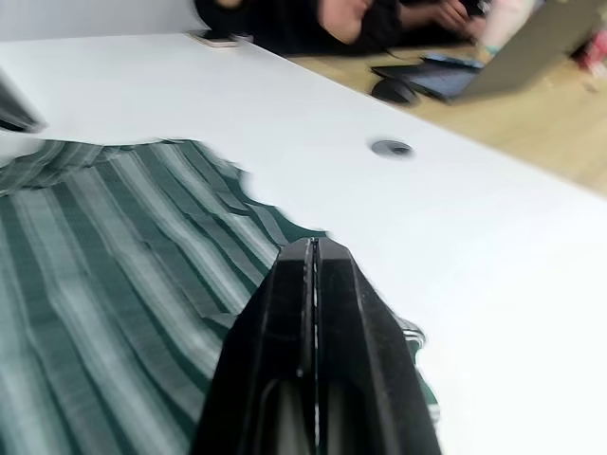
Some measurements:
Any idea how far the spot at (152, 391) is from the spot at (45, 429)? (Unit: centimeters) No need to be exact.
approximately 5cm
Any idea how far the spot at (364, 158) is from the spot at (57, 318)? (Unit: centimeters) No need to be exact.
approximately 31cm
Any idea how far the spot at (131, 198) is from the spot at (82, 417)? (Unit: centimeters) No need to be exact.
approximately 17cm
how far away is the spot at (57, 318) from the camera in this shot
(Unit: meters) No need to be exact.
approximately 0.17m
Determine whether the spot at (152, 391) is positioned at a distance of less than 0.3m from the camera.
yes
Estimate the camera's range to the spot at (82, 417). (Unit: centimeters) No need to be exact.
approximately 14cm
